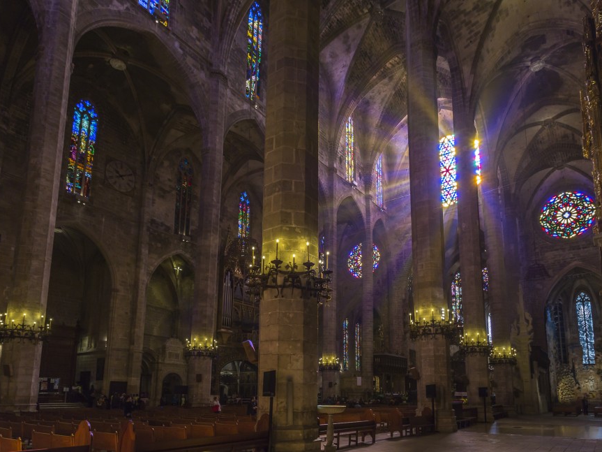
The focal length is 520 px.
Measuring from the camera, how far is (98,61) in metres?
23.7

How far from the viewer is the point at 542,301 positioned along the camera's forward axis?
37110 mm

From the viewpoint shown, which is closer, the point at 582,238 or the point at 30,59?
the point at 30,59

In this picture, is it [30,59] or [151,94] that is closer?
[30,59]

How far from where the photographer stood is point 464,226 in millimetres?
23388

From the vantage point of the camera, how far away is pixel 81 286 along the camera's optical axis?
2767cm

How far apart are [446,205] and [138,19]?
25.8 meters

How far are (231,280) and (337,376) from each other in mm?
8171

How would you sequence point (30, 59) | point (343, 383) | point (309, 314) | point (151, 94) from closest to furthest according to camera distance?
point (309, 314)
point (30, 59)
point (151, 94)
point (343, 383)

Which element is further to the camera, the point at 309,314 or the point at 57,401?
the point at 57,401

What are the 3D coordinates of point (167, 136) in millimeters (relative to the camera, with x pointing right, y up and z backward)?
(-7148, 4791, -28021)

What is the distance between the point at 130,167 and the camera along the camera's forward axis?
27.3 m

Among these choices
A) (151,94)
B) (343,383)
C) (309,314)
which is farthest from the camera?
(343,383)

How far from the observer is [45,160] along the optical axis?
14.6 metres

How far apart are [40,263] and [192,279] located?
672 inches

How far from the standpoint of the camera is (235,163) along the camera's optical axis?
31.5 metres

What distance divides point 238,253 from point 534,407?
1877 centimetres

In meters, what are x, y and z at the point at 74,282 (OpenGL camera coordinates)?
(-11.92, -2.97, -27.53)

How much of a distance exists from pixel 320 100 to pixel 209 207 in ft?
42.0

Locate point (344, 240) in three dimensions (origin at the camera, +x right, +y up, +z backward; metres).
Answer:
(3.47, -1.18, -41.67)

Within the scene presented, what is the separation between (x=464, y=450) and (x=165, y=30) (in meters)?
19.2

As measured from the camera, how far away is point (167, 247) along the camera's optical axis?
28397 mm

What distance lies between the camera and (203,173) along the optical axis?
22.3 m
